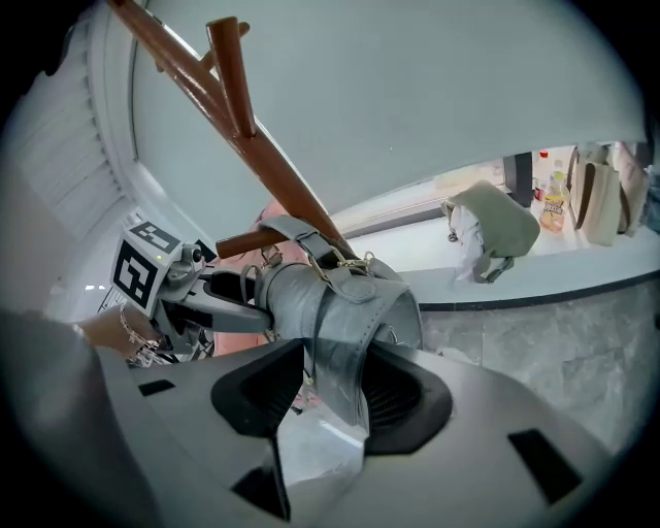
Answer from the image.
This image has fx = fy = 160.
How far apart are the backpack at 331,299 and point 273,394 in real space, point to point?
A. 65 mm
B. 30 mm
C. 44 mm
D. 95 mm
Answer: A. 65 mm
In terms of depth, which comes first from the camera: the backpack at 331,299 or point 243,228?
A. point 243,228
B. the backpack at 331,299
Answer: B. the backpack at 331,299
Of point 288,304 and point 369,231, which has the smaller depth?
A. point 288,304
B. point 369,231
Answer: A. point 288,304
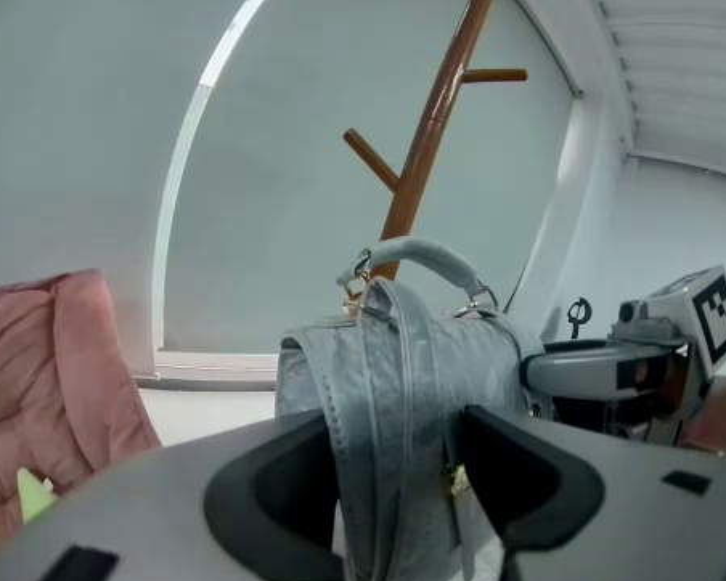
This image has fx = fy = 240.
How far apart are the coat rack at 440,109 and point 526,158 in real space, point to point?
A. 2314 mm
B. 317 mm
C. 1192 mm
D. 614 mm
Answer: C. 1192 mm
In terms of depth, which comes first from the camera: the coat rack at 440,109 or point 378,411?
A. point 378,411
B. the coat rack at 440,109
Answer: A. point 378,411
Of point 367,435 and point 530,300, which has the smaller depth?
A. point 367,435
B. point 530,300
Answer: A. point 367,435
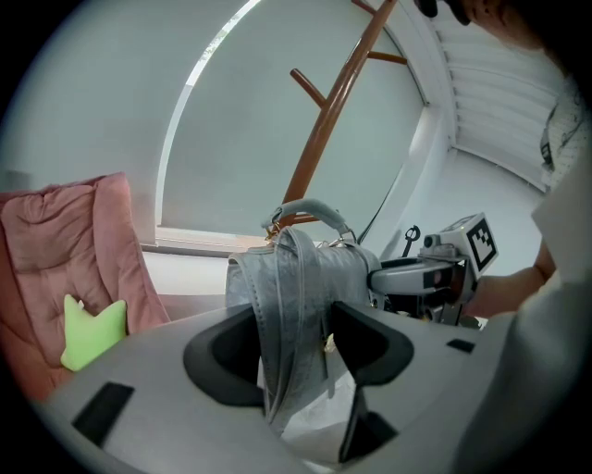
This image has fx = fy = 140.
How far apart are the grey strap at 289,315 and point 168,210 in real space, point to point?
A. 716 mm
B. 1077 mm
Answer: A. 716 mm
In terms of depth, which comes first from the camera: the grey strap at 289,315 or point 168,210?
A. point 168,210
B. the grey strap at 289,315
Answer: B. the grey strap at 289,315
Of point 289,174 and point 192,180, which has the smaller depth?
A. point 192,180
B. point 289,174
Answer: A. point 192,180
